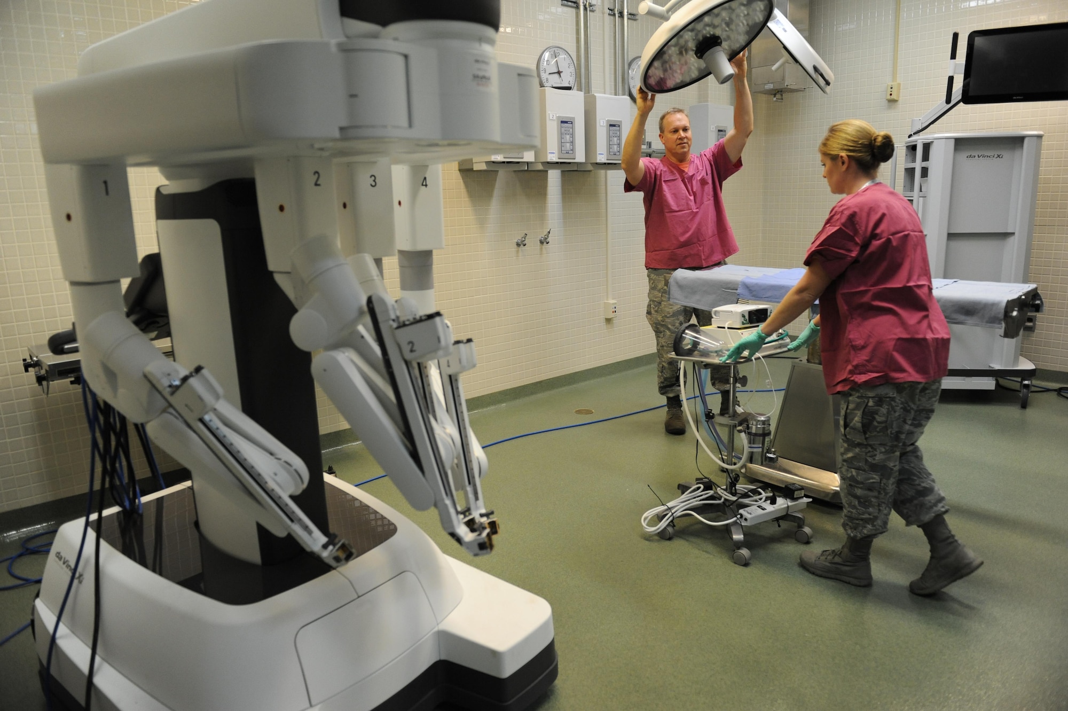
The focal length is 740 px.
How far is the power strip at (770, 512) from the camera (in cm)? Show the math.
Endpoints: (737, 512), (811, 499)
True size ≈ 28.7 cm
Apparent size = sqrt((811 - 737)^2 + (512 - 499)^2) = 75 px
Depth = focal length * true size / apparent size = 740 * 28.7 / 75 = 283.2 cm
